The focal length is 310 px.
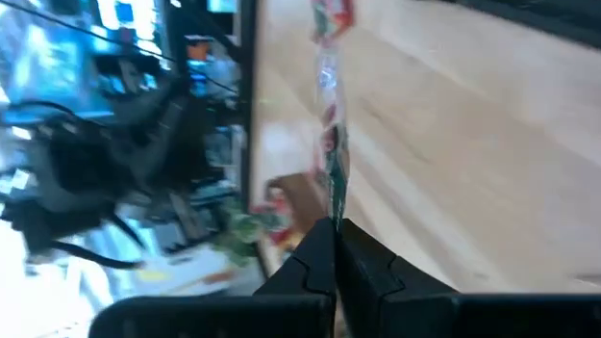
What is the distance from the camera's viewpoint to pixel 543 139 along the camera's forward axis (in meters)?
0.17

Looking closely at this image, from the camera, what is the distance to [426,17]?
23.5 centimetres

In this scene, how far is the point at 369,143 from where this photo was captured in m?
0.33

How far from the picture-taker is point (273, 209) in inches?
20.08

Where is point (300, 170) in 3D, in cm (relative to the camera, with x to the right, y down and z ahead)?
(0.0, 0.3, 53.2)

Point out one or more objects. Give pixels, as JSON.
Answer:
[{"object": "tea sachet", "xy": [329, 140]}]

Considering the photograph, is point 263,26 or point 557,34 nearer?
point 557,34

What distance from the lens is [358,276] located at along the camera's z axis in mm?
73

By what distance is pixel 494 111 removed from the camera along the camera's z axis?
0.20m

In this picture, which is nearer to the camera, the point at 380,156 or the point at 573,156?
the point at 573,156

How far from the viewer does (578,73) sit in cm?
15.5

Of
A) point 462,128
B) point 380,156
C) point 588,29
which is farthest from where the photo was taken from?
point 380,156

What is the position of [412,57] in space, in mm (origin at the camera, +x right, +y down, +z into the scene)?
(91, -91, 255)

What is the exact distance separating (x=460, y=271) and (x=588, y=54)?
16.8 centimetres

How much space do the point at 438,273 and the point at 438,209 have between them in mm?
59

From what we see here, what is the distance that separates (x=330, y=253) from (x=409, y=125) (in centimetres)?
22.1

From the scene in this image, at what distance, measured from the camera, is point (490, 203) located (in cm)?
21.2

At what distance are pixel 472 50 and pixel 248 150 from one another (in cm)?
67.2
